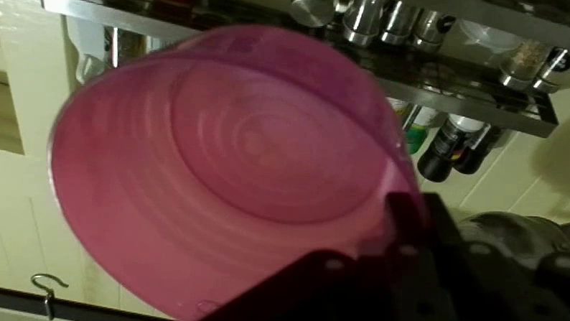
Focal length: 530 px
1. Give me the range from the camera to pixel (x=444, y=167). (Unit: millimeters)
748 millimeters
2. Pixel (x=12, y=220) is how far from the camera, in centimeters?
120.9 centimeters
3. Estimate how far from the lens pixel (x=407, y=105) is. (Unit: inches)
27.0 inches
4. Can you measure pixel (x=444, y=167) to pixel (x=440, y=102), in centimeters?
13.6 centimeters
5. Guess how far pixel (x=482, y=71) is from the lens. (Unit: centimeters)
68.6 centimeters
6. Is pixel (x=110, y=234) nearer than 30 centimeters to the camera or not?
yes
